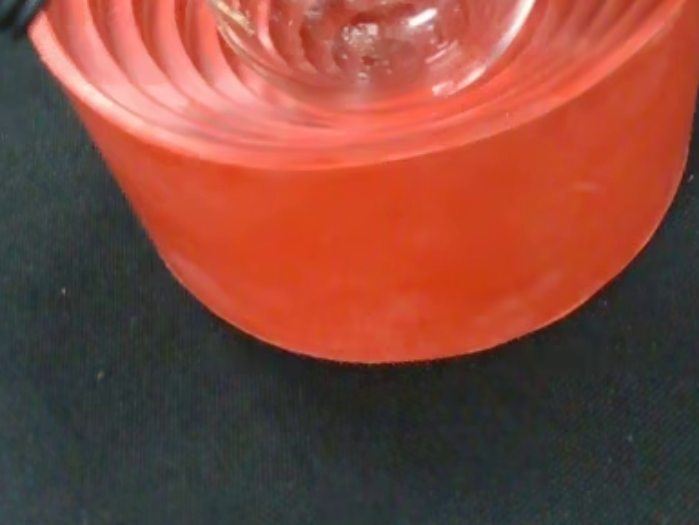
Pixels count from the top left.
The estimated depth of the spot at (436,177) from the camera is 0.128 metres.
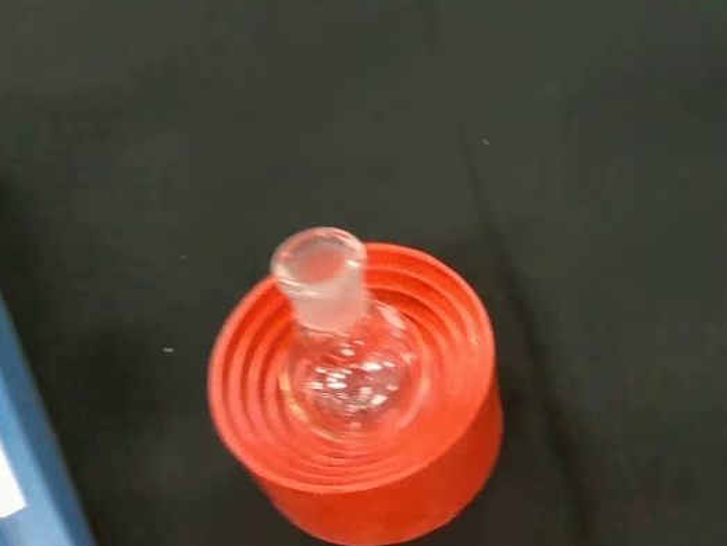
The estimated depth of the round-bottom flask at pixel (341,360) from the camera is 0.265 metres.
